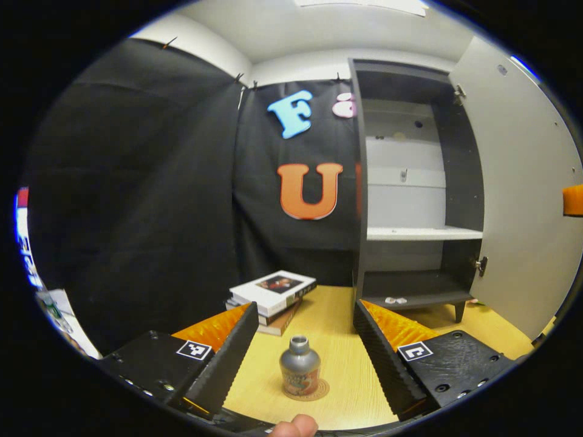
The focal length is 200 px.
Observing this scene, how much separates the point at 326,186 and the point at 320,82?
2.684ft

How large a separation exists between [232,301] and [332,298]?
375mm

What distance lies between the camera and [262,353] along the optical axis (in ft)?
1.191

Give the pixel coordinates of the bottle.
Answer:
(300, 367)

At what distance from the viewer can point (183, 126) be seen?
2.392 feet

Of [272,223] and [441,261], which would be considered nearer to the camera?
[441,261]

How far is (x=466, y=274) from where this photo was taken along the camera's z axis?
362 mm

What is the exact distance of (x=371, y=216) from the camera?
644 mm

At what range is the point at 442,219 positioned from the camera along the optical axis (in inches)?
21.86

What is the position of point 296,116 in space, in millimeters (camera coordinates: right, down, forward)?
(10, -645, 944)

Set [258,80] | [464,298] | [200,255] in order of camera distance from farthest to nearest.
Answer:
[258,80], [200,255], [464,298]

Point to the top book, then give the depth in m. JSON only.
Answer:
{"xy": [272, 289], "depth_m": 0.554}

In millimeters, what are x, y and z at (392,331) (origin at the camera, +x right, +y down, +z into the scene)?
(59, 80, 88)

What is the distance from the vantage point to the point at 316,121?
917 millimetres

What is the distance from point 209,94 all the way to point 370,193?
1.043 m

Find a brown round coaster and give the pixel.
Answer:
[319, 391]

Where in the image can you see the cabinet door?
(523, 199)

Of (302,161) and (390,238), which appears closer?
(390,238)

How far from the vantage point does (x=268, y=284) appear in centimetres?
58.8

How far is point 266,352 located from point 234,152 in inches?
39.59

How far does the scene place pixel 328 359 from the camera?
1.104 feet

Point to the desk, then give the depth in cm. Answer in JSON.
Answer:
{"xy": [344, 358], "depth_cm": 33.1}
